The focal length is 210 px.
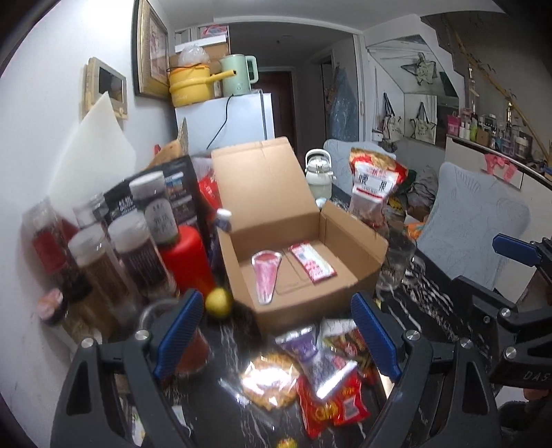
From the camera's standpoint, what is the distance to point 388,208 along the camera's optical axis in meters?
2.027

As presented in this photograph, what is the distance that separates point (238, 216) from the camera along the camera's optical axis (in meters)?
0.487

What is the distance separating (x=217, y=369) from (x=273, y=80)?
13.782ft

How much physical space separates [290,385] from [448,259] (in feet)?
2.397

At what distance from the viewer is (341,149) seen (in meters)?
0.947

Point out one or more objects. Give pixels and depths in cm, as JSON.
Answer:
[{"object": "red canister", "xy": [186, 258], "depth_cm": 33.4}, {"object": "lemon", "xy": [218, 302], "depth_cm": 35.5}, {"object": "dark marbled table", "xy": [431, 309], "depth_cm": 32.4}]

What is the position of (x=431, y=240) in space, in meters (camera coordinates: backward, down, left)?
(-0.678, 0.029, -0.625)

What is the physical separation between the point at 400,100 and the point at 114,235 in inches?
104.18

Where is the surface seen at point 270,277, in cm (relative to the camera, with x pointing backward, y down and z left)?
(-45.3, 9.6, 1.0)

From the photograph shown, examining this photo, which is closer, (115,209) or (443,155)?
(115,209)

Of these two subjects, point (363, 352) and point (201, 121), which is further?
point (201, 121)

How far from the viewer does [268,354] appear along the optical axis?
0.284 m

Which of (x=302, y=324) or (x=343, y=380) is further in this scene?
(x=302, y=324)

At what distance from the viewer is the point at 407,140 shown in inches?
77.12

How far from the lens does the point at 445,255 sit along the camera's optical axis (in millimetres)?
610

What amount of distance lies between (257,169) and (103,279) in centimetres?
44.3

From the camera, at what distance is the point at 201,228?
47.2cm

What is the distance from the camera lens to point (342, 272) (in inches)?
17.97
